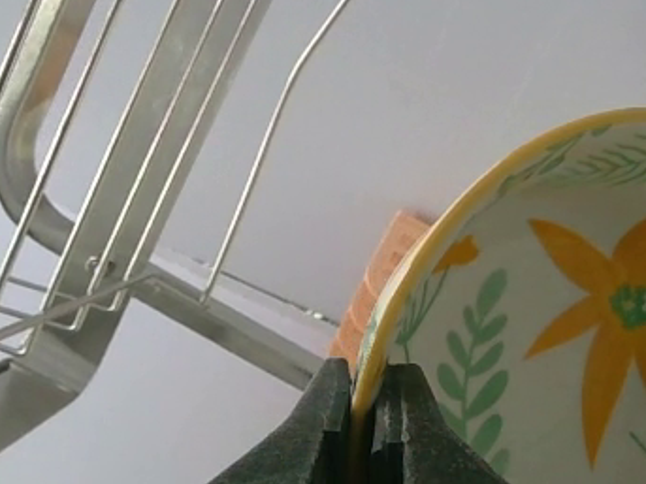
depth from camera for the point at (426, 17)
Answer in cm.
49.7 centimetres

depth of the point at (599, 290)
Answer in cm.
17.4 centimetres

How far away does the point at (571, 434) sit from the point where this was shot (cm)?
17.1 centimetres

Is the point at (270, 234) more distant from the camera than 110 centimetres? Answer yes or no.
No

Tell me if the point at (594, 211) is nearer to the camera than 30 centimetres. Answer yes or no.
Yes

